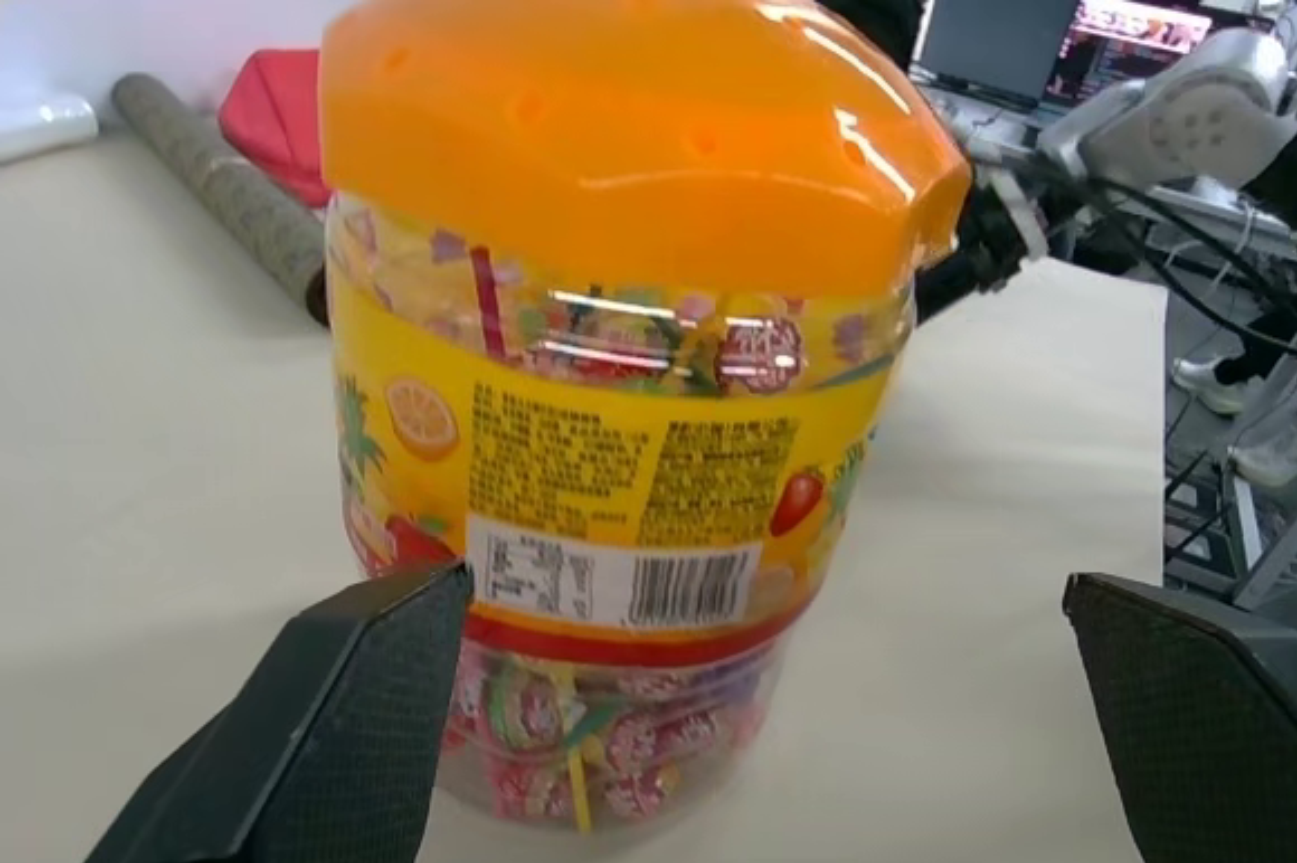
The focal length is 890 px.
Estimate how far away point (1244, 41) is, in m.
0.383
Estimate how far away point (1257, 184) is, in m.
0.406
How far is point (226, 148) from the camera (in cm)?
55.6
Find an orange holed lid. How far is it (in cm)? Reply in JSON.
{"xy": [698, 144], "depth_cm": 13.1}
